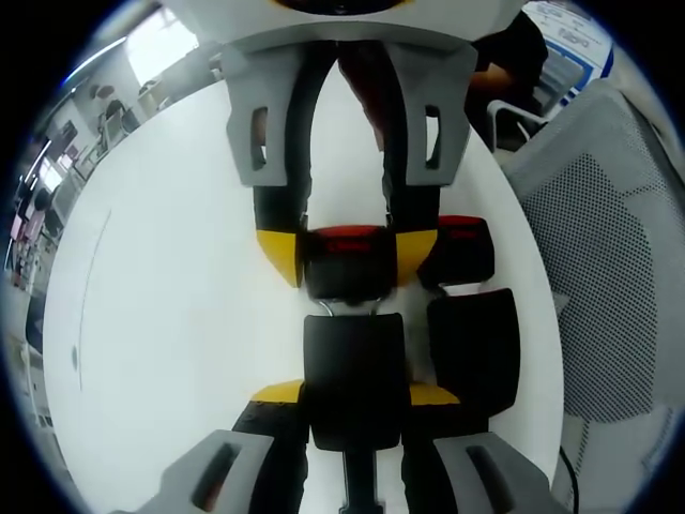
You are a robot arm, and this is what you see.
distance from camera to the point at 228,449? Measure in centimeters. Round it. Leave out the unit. 5
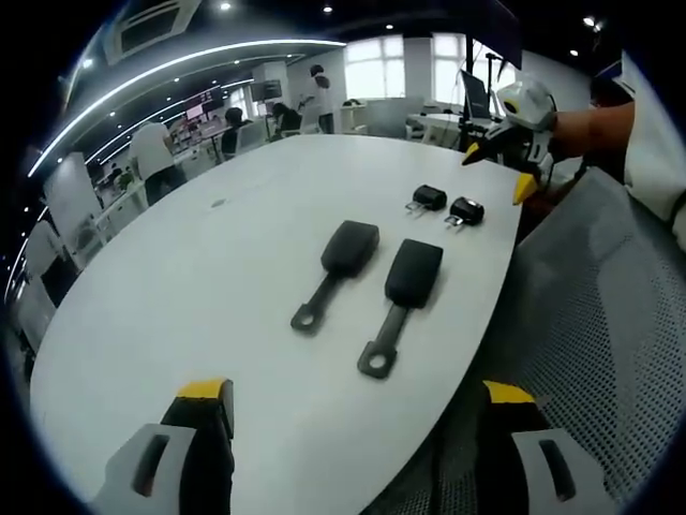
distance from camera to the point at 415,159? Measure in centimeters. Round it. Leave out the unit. 56
